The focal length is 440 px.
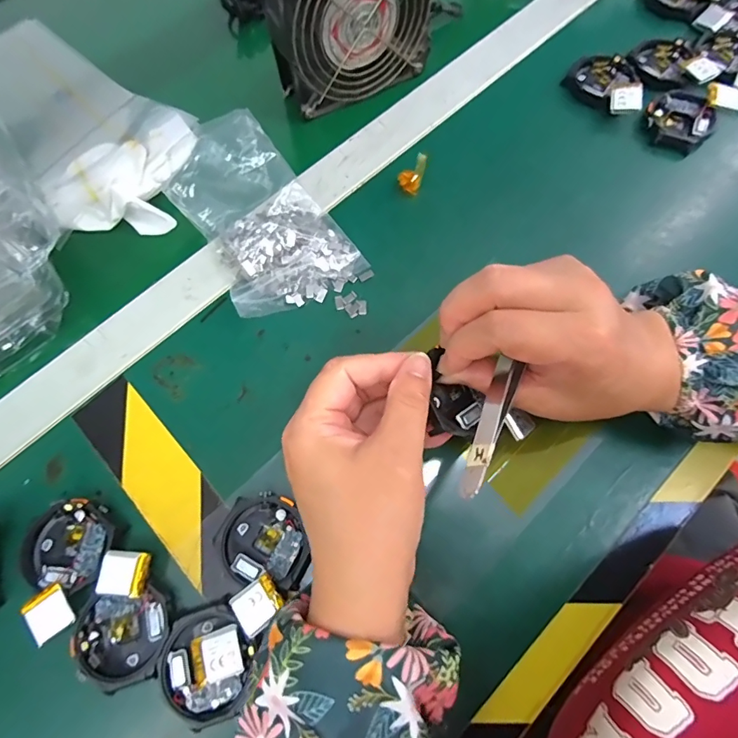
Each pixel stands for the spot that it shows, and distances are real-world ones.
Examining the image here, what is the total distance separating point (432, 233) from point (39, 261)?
23.9 centimetres

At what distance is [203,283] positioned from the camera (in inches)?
12.24

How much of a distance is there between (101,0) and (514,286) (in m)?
0.542

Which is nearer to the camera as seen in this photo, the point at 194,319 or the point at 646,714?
the point at 646,714

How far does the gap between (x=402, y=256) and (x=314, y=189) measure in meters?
0.089

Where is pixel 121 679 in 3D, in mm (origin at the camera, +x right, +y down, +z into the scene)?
(-127, 159, 225)

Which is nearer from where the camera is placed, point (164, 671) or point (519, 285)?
point (519, 285)

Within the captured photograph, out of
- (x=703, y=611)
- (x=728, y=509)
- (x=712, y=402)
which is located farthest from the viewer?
(x=728, y=509)

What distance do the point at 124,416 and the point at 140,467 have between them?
0.036m

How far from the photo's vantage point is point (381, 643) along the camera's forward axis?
0.530ft

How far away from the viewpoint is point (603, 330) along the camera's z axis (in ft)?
0.587

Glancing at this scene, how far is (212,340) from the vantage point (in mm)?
296

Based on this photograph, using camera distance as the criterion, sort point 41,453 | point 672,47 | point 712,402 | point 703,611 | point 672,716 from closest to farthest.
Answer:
point 672,716 → point 703,611 → point 712,402 → point 41,453 → point 672,47

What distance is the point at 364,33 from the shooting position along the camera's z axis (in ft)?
1.093

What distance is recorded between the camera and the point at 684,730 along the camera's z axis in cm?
15.4

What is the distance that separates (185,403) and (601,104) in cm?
39.3

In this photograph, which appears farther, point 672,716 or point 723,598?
point 723,598

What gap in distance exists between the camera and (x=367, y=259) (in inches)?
12.36

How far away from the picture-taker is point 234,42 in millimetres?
447

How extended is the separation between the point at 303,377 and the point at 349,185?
0.512 ft

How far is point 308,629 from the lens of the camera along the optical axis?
0.168 meters

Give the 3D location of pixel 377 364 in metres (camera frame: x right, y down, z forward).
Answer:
(0.004, -0.002, 0.211)

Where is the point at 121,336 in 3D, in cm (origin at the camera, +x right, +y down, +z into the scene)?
(-16.9, -2.2, 30.1)
